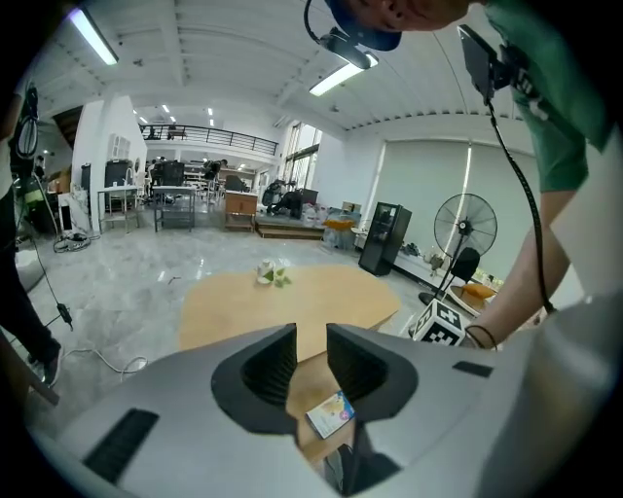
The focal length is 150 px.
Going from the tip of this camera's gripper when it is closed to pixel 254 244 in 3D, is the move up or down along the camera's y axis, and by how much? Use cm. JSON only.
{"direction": "up", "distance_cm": 13.8}

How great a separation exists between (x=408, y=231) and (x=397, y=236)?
81.4 cm

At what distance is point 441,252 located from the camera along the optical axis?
192.9cm

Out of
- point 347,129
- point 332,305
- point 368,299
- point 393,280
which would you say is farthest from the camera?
point 347,129

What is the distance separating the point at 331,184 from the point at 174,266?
4.06m

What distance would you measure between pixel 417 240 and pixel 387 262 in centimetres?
87.8

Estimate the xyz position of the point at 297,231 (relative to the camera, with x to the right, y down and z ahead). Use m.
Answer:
(-0.264, -0.434, 3.359)

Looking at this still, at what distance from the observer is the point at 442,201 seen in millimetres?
1943

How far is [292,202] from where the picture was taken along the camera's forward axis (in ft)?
13.42

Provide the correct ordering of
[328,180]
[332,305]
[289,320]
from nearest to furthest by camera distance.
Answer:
[289,320], [332,305], [328,180]

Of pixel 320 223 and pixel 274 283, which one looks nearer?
pixel 274 283

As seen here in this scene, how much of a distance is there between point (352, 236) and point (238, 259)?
2.41 metres

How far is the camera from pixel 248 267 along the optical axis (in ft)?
5.30

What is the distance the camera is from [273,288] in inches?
23.07

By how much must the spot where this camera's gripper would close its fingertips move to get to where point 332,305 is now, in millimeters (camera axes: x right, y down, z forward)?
(85, 169, 445)

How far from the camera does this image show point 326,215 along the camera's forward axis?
3.72m

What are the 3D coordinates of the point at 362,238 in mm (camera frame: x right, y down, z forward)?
(1216, -249, 3202)

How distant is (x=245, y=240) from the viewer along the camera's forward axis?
2430 millimetres

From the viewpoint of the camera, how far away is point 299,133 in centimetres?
584.2

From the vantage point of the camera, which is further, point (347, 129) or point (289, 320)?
point (347, 129)

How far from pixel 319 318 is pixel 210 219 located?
10.235ft

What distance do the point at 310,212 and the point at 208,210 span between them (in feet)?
7.64

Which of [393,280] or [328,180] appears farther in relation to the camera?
[328,180]

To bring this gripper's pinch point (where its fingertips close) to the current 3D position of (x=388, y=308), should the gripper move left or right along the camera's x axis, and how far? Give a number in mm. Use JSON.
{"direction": "right", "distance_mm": 351}

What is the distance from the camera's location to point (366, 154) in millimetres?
2967

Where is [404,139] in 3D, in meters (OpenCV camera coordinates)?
(1.941, -2.245, 2.248)

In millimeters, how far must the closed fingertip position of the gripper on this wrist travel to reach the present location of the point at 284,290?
510
